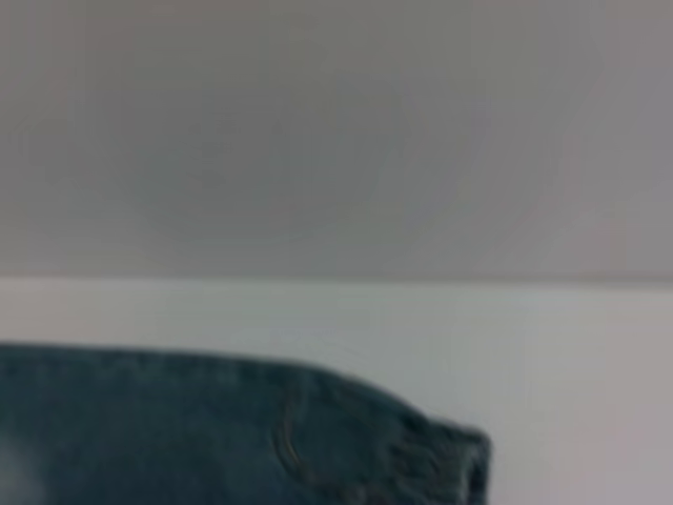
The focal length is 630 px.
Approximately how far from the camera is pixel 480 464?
355 millimetres

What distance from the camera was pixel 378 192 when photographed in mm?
431

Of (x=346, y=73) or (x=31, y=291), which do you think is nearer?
(x=346, y=73)

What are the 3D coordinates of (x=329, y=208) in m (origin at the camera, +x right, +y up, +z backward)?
(-0.010, 0.032, -0.451)

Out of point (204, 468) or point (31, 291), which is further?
point (31, 291)

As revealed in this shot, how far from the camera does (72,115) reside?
1.472 ft

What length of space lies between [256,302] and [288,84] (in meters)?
0.184

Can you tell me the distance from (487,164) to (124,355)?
28.7cm

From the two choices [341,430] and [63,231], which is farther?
[63,231]

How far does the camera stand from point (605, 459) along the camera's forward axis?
0.358 meters

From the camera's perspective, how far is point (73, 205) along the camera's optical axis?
0.506m

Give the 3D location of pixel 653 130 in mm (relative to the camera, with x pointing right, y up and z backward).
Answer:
(171, 68, -355)

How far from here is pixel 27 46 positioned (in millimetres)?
419

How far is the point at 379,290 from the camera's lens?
0.491 meters

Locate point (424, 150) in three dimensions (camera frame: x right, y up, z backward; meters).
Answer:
(0.050, 0.065, -0.399)

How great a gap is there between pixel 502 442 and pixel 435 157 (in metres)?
0.176

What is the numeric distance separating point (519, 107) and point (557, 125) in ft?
0.080

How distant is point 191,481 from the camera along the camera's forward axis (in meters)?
0.374

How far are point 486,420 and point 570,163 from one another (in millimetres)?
163

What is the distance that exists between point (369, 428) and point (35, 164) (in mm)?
319

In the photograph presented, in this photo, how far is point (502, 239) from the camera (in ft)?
1.461
